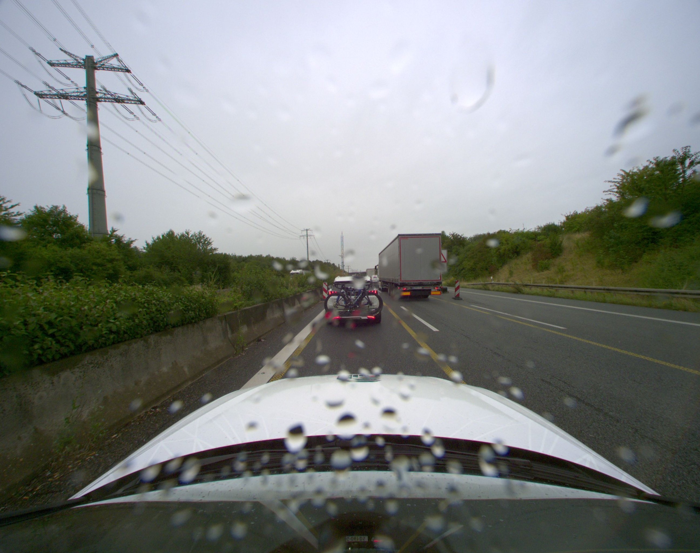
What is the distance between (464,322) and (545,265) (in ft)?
74.6

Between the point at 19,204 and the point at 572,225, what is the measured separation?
191 ft

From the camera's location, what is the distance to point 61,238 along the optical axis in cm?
3167

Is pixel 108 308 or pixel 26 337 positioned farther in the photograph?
pixel 108 308

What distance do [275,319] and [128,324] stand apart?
5132 mm

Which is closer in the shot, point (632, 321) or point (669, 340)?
point (669, 340)

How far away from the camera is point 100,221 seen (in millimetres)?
72003

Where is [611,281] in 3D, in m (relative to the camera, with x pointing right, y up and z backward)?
(17.38, -0.42, -17.75)

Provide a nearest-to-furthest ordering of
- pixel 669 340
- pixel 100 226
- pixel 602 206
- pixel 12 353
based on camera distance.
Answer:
pixel 12 353 < pixel 669 340 < pixel 602 206 < pixel 100 226

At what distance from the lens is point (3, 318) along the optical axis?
6.74 ft

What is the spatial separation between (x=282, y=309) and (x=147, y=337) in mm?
5789

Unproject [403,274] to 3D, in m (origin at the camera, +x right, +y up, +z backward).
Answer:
(2.79, 0.02, -15.18)

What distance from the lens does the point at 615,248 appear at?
18.9 m

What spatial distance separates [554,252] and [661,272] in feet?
49.6

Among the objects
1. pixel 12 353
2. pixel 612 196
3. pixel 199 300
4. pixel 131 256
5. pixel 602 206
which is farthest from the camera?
pixel 131 256

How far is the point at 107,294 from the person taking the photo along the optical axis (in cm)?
322

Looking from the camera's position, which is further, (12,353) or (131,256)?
(131,256)

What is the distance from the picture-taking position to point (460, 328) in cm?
744

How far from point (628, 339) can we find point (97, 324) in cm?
940

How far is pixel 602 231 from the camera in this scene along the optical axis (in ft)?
75.8

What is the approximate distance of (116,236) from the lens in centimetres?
3425

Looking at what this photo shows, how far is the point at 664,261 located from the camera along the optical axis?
13.5m

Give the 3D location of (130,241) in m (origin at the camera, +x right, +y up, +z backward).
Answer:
(-29.92, 4.39, -34.97)
